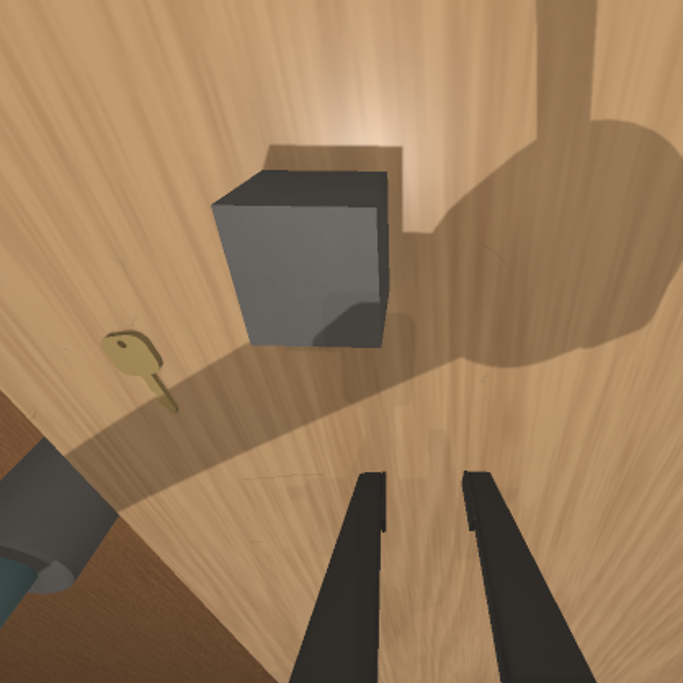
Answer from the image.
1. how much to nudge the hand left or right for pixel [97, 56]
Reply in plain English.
Seen from the wrist camera, pixel [97, 56] is offset from the fingertips by 3.8 inches left.
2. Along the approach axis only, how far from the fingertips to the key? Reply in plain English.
Moving straight along its axis, the tool tip reaches the level of the key after 3.1 inches.
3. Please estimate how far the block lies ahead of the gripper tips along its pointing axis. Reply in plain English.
Only counting the approach direction, the block is forward of the fingertip plane by 1.3 inches.
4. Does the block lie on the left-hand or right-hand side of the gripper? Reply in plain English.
Relative to the gripper, the block is on the left.
